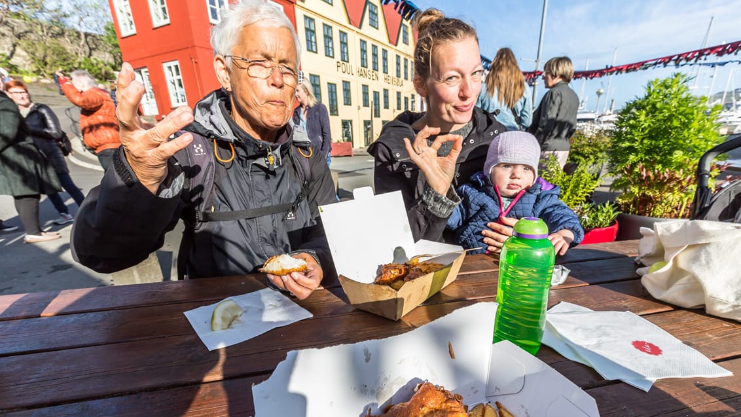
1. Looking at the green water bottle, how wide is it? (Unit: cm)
6.9 centimeters
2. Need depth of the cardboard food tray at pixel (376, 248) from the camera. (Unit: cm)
71.2 centimeters
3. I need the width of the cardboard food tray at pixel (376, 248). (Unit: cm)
17.6 centimeters
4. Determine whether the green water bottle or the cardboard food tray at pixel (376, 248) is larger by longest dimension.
the cardboard food tray
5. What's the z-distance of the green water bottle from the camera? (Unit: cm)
49.2 centimeters
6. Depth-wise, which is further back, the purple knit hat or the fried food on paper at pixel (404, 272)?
the purple knit hat
